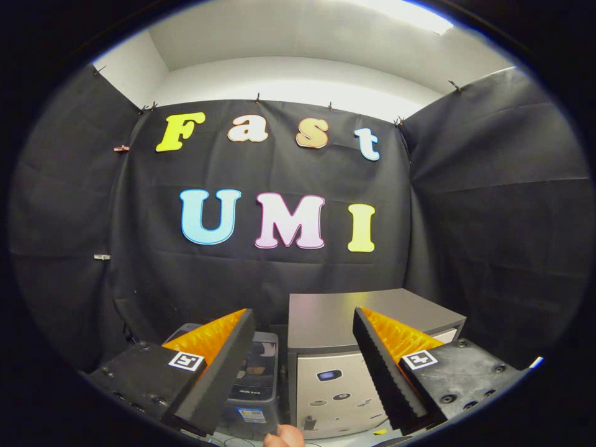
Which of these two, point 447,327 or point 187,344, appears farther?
point 447,327

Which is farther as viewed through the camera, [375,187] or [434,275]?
[375,187]

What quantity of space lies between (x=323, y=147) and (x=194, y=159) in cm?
74.5

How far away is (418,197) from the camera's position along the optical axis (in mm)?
1043

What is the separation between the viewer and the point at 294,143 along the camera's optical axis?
3.574 feet

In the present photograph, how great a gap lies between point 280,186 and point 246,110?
2.174ft

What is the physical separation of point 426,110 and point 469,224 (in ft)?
2.62

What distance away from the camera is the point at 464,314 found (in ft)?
1.97

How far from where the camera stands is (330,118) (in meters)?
1.15

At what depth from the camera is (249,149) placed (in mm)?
1041

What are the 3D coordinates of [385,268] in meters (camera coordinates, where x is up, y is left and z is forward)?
(-0.287, -0.489, 1.042)

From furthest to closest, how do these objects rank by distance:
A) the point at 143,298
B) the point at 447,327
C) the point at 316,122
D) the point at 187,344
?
1. the point at 316,122
2. the point at 143,298
3. the point at 447,327
4. the point at 187,344

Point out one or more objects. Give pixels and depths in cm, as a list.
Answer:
- smaller dark appliance [257,372]: 44.1 cm
- gray box-like machine [338,323]: 35.9 cm

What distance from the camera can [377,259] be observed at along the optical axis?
1.05 metres

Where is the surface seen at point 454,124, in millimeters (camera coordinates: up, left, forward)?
(588, -770, 665)

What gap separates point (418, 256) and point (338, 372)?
0.93 metres

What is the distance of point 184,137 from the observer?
987 millimetres

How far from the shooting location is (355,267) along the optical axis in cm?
103.4
